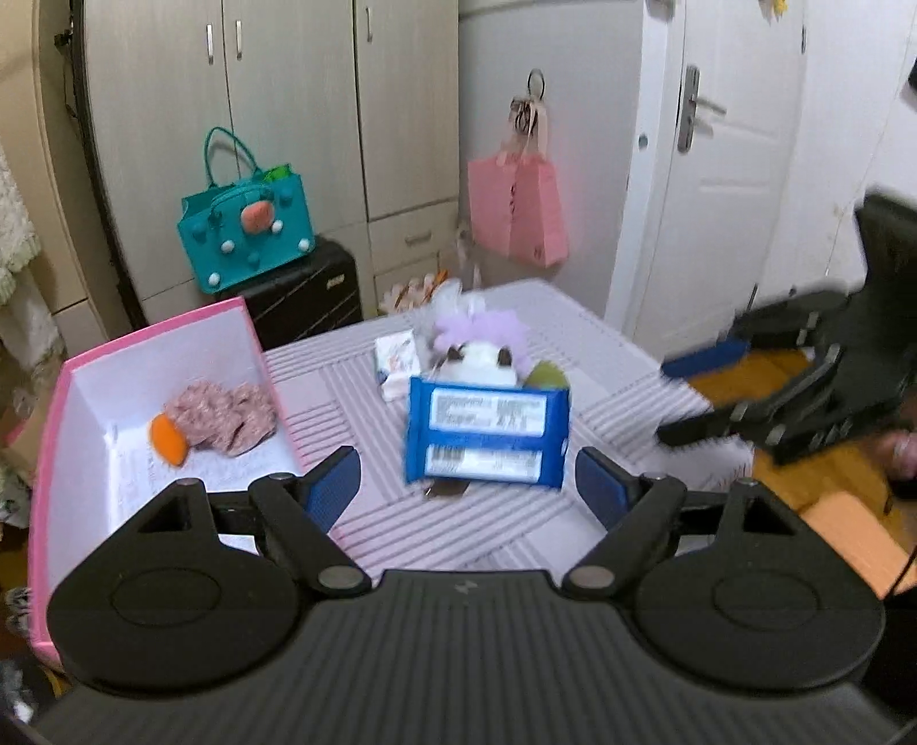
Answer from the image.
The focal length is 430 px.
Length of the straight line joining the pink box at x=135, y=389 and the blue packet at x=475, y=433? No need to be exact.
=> about 338 millimetres
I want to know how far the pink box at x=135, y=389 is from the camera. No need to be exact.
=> about 334 millimetres
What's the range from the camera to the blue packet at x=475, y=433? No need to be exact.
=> about 335 millimetres
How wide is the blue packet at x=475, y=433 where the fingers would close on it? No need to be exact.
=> about 73 millimetres
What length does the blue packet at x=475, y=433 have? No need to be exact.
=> about 129 millimetres
